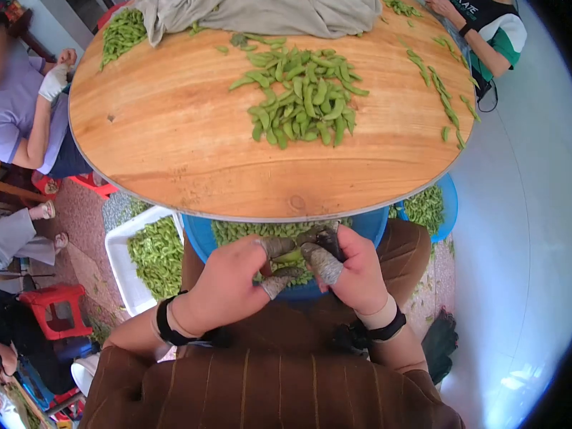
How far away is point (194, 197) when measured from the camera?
269mm

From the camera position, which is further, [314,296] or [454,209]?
[454,209]

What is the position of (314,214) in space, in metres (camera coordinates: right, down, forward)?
(0.036, 0.000, 0.274)

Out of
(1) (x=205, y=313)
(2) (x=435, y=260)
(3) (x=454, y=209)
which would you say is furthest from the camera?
(2) (x=435, y=260)

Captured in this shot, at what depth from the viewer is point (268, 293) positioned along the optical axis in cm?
21.7

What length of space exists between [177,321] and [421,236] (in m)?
0.499

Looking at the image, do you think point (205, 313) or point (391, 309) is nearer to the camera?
point (205, 313)

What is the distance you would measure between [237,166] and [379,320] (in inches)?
10.41

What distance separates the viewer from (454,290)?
1053mm

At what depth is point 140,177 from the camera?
0.883ft

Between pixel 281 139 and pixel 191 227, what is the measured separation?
0.256 metres

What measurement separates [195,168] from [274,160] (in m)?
0.107

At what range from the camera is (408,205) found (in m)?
0.928

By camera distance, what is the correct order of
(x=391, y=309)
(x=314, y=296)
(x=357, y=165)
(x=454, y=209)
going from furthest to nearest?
1. (x=454, y=209)
2. (x=314, y=296)
3. (x=357, y=165)
4. (x=391, y=309)

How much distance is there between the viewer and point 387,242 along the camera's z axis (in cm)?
45.8

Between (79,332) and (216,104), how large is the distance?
5.797 ft

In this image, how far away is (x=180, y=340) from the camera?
21.2cm

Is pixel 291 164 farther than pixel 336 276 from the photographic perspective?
Yes

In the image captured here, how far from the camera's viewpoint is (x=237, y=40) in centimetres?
30.5

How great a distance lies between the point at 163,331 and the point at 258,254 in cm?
15.6

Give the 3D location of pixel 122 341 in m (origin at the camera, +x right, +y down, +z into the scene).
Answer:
(-0.222, 0.185, 0.207)

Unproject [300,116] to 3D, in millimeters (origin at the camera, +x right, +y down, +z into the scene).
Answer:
(21, -127, 267)

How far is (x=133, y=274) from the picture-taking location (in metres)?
0.754
